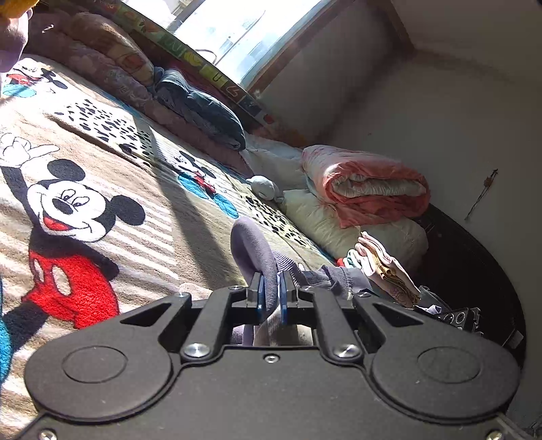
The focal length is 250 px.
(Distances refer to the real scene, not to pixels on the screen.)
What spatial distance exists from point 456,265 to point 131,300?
4.434ft

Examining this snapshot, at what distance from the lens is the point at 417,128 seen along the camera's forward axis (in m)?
1.516

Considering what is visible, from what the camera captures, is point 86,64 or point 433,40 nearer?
point 86,64

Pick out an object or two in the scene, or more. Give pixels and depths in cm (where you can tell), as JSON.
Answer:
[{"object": "pillow", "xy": [325, 216], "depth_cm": 105.4}, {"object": "rolled quilt", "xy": [365, 183], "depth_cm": 103.3}, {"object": "blanket", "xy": [142, 237], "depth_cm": 27.3}, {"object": "sweatshirt", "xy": [258, 257]}]

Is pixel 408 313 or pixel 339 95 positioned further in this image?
pixel 339 95

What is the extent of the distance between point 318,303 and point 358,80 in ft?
7.577

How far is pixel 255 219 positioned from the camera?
0.722m

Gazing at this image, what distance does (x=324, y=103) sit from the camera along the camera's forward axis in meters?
1.884

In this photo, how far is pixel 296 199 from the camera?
116.3 cm

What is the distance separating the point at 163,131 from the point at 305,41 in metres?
1.307

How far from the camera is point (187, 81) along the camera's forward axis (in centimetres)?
124.5

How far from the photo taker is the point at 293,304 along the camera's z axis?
4.03 inches

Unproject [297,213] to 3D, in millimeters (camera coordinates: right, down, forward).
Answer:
(112, -21, 1118)

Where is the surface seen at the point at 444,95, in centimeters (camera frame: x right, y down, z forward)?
(131.3, -93.4, 142.5)

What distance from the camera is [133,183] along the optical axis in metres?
0.365

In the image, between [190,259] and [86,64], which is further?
[86,64]

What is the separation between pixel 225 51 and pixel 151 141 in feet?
3.637

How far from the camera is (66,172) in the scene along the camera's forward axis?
0.811ft
